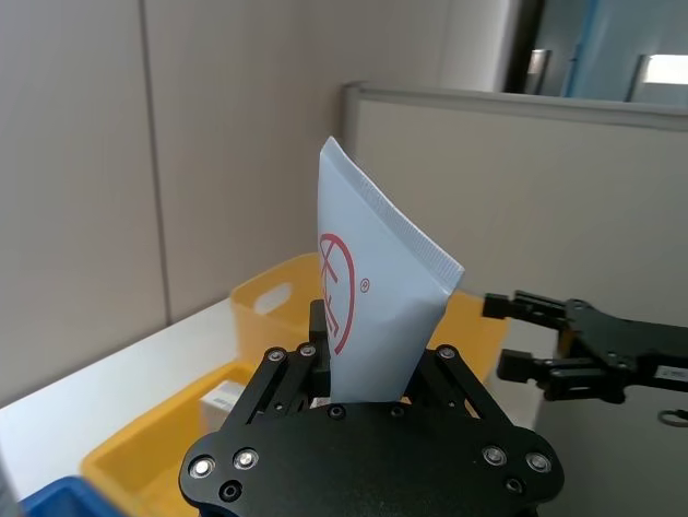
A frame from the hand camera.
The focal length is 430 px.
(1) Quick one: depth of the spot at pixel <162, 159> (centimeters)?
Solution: Around 51.1 cm.
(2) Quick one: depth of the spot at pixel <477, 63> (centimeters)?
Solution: Around 135.9 cm.
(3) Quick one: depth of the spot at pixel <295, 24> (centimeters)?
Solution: Around 64.7 cm.
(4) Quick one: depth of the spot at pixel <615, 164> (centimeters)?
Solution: Around 59.6 cm.
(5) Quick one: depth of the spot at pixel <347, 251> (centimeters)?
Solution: Around 12.4 cm.
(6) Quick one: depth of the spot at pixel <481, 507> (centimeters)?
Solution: Around 9.7 cm.
